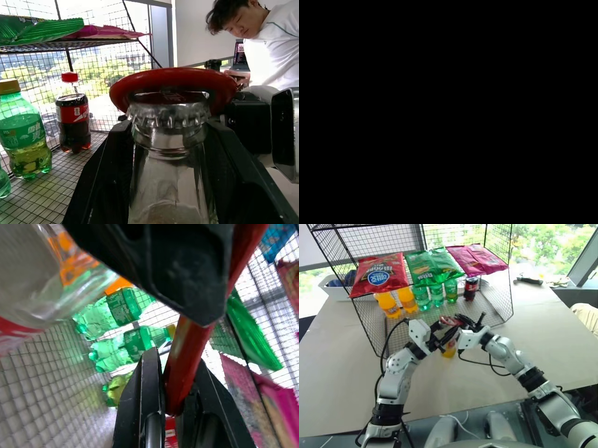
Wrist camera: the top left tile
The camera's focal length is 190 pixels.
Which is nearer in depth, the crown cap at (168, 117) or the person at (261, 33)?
It's the crown cap.
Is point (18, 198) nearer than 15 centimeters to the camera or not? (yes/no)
no
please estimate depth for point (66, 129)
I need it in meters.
Approximately 0.355 meters.
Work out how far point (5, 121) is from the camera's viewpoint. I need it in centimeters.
About 25.5 centimeters.
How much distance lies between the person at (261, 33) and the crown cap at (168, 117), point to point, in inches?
roughly 40.4 inches
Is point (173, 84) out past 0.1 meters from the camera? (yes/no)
no
